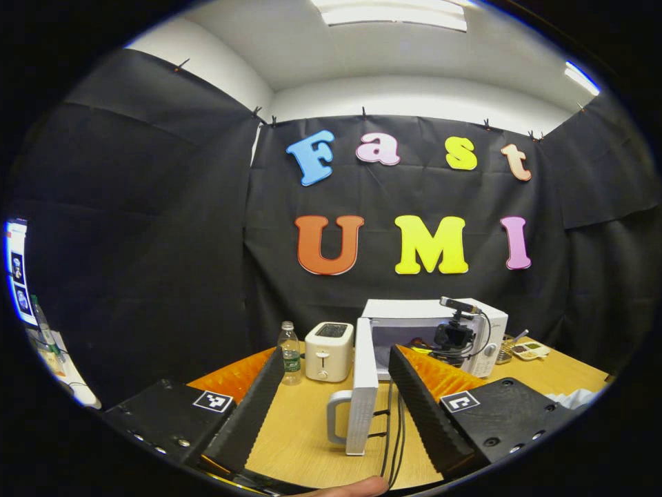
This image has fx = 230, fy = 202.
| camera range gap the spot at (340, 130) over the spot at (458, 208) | 155 mm |
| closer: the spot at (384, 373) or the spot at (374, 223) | the spot at (384, 373) |
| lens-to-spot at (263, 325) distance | 946 mm |
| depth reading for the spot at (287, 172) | 1053 mm |
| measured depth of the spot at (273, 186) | 1008 mm |
